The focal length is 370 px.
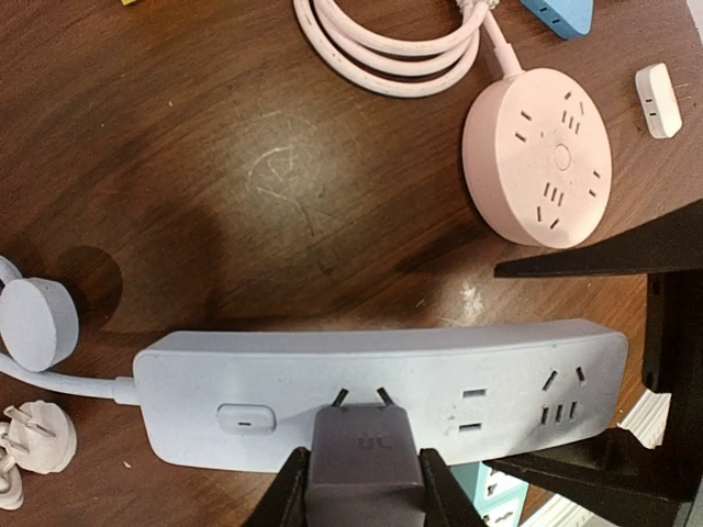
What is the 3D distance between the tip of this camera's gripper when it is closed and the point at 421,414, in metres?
0.025

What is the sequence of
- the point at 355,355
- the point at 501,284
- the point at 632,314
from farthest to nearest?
the point at 632,314, the point at 501,284, the point at 355,355

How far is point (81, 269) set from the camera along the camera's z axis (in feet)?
0.436

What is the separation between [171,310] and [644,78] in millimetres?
384

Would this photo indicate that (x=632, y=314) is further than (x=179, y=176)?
Yes

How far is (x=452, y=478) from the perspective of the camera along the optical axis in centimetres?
7.4

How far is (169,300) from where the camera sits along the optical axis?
150 millimetres

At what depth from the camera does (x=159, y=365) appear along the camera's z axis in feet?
0.329

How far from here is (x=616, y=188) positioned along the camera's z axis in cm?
23.7

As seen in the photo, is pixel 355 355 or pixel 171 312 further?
pixel 171 312

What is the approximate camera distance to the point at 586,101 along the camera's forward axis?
0.570 ft

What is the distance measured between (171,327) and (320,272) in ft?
0.242

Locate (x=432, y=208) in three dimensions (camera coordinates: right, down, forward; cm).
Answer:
(3.6, -3.4, 18.4)

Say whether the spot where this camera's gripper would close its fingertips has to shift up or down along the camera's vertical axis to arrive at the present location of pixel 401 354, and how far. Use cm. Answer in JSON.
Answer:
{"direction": "up", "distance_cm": 3.0}

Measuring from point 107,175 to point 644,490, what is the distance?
23.7 centimetres

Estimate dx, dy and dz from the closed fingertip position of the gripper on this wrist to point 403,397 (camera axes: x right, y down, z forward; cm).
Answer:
(1.2, -1.6, 1.4)

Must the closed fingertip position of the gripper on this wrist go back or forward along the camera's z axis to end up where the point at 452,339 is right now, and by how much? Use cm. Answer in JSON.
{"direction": "forward", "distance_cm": 2.1}

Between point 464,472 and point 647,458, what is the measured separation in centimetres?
12.3

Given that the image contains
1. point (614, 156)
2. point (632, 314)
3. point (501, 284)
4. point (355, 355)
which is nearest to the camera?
point (355, 355)

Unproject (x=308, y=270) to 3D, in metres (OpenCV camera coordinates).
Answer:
(-0.024, -0.002, 0.169)

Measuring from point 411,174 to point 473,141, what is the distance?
37 mm

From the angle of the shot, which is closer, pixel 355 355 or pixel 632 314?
pixel 355 355

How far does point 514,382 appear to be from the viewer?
0.358 ft

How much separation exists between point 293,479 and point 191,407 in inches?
1.85

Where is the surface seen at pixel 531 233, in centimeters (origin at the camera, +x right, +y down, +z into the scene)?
(8.6, -2.1, 17.3)

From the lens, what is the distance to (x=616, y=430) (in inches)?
5.10

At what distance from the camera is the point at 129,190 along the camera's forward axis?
5.32 inches
